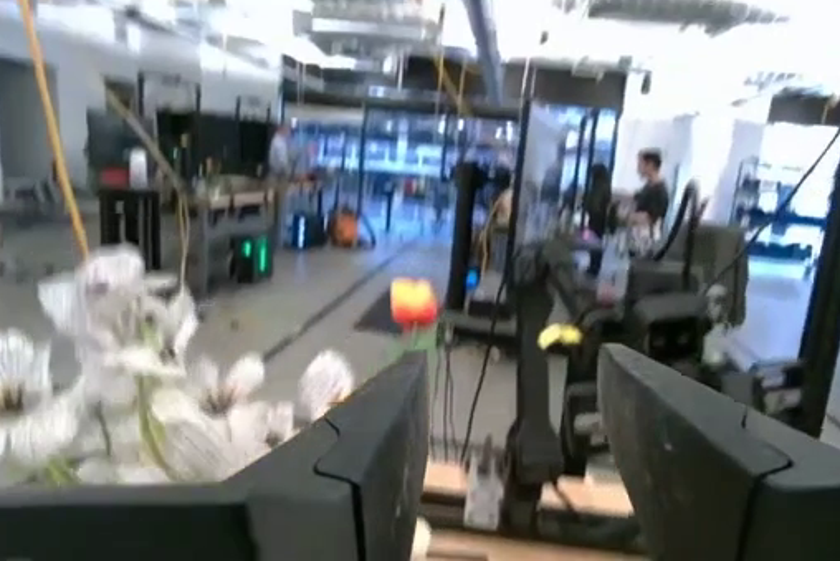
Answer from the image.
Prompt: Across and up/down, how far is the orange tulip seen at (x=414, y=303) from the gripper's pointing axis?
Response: 0.052 meters left, 0.135 meters down

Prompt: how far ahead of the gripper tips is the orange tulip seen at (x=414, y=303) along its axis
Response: 0.338 meters

